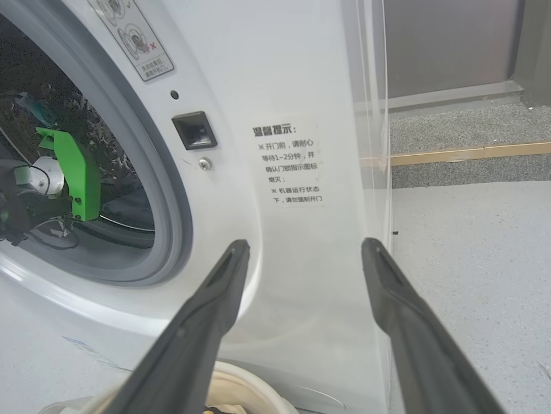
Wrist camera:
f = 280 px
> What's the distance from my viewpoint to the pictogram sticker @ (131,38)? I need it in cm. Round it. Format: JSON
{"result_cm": 14}
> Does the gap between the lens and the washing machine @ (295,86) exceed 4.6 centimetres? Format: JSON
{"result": true}
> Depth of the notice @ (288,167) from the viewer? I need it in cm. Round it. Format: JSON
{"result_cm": 14}
